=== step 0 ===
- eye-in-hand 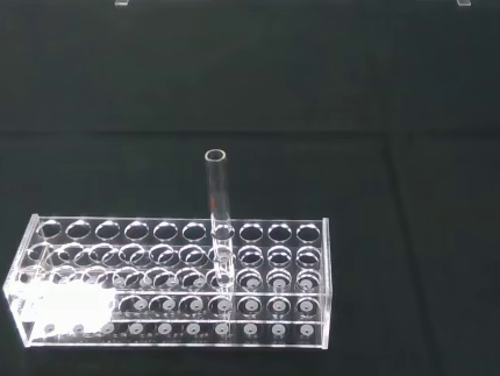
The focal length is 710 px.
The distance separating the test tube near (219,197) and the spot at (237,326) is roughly 0.12 meters.
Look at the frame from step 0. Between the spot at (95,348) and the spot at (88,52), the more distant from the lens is the spot at (88,52).
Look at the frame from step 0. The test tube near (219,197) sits 0.56 meters from the camera.
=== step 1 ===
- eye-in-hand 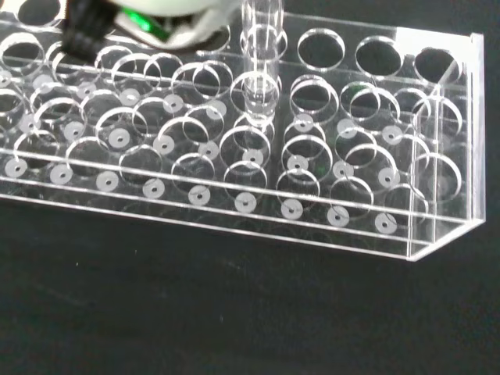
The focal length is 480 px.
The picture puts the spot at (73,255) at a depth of 0.24 meters.
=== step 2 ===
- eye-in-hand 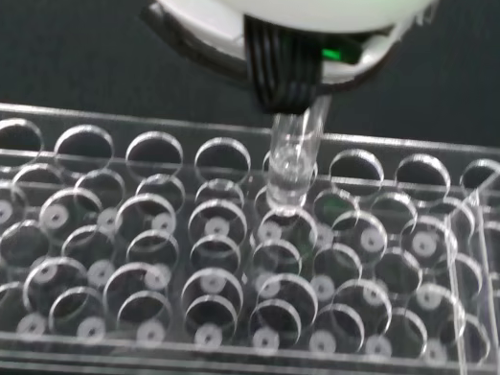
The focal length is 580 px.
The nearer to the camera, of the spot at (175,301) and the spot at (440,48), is the spot at (175,301).
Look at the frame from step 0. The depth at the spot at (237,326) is 0.61 meters.
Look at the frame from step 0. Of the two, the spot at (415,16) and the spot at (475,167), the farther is the spot at (415,16).
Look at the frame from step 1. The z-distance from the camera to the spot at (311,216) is 0.25 meters.
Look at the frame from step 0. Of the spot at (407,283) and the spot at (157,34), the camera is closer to the spot at (407,283).
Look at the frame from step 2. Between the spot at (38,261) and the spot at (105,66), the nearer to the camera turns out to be the spot at (38,261).
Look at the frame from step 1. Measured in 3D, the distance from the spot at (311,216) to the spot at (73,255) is 0.12 meters.
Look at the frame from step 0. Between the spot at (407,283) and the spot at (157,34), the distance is 0.52 meters.
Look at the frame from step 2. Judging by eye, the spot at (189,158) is 0.29 meters from the camera.
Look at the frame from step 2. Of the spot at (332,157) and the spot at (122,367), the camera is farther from the spot at (332,157).
